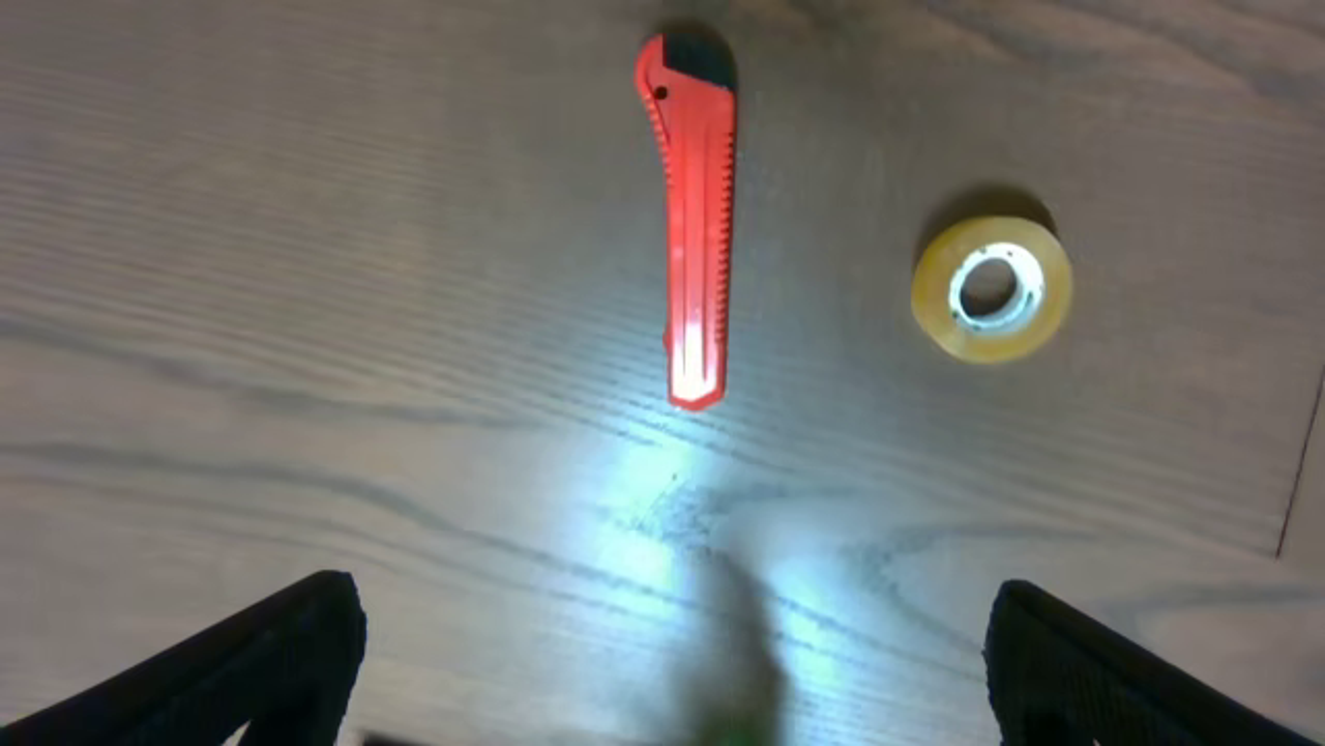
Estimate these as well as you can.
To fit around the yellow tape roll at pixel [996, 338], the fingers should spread 2.2 inches.
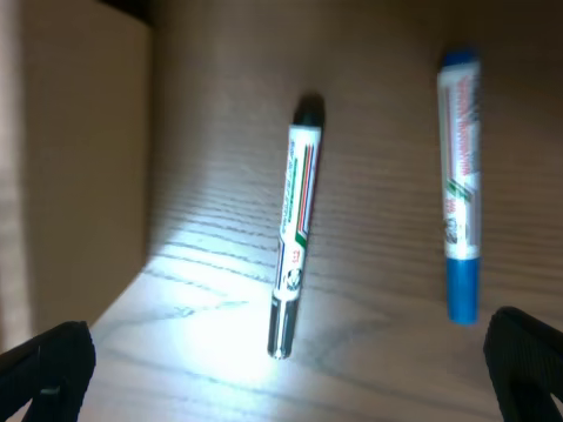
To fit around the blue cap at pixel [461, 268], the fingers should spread 0.6 inches.
